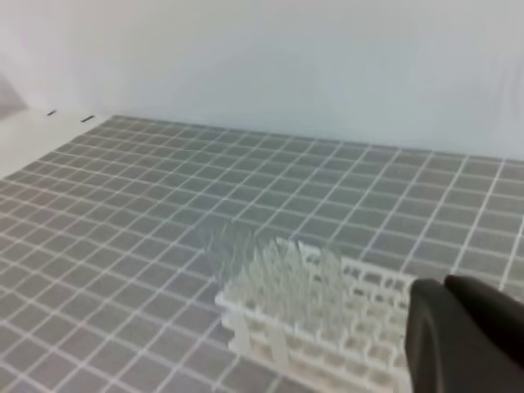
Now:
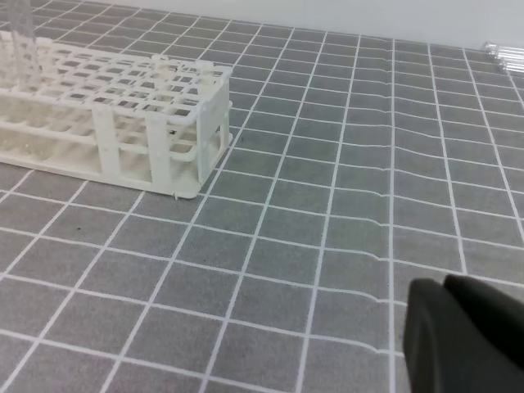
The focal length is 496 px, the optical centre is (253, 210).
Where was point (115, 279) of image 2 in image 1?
out of view
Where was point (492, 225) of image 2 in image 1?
out of view
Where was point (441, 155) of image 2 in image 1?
out of view
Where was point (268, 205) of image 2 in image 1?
out of view
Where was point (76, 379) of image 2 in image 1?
out of view
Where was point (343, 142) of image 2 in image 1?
out of view
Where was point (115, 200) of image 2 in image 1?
out of view
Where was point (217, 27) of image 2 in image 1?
[488, 170]
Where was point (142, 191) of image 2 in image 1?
out of view
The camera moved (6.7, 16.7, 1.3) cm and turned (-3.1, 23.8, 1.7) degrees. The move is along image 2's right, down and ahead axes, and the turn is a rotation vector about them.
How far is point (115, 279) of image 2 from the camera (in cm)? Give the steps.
Same point in image 1: out of view, so can't triangulate
Depth ~ 31.2 cm
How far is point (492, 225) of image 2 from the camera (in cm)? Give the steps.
Same point in image 1: out of view, so can't triangulate
Depth ~ 37.9 cm
